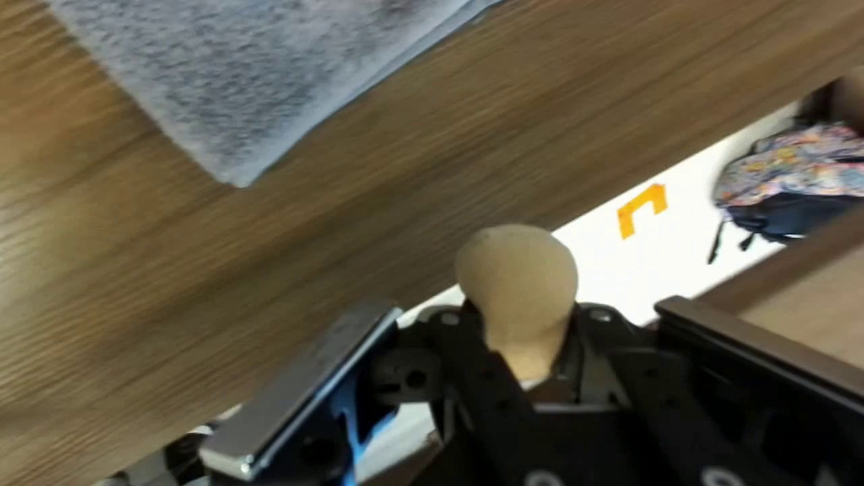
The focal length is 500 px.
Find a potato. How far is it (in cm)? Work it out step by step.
Position in the image: (516, 269)
Endpoints: (483, 319), (578, 274)
Apparent size = sqrt((578 - 483)^2 + (319 - 274)^2) = 105 px
Physical size ≈ 3.2 cm
Depth = focal length * physical size / apparent size = 500 * 3.2 / 105 = 15.2 cm
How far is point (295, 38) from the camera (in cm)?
18.0
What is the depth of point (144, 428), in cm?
25.8
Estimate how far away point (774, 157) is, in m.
1.193
